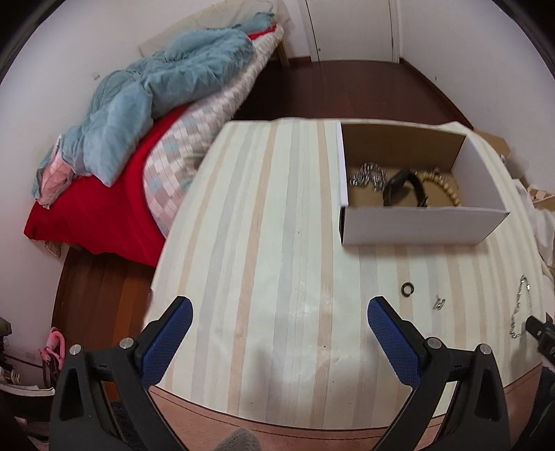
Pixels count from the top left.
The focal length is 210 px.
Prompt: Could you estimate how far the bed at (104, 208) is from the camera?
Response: 38.0 cm.

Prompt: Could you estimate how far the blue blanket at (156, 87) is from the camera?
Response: 32.2 cm.

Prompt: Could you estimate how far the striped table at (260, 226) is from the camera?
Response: 25.0 cm.

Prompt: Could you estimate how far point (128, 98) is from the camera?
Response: 29.2 cm.

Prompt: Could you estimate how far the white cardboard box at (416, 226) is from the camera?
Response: 16.0 cm.

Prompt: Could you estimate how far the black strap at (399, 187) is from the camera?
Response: 21.7 cm.

